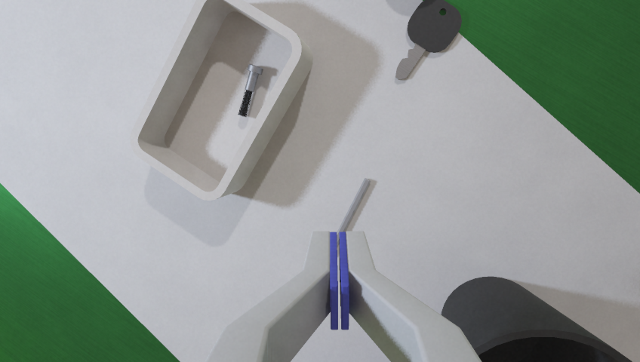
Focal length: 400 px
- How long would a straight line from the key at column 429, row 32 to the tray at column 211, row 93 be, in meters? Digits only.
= 0.139
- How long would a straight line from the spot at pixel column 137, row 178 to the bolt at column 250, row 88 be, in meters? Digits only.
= 0.106
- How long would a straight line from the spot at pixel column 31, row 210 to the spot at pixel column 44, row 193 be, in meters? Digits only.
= 0.018
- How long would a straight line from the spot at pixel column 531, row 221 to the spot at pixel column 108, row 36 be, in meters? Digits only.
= 0.296
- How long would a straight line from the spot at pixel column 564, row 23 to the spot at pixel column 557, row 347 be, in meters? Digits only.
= 0.179
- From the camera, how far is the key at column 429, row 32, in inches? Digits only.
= 9.1
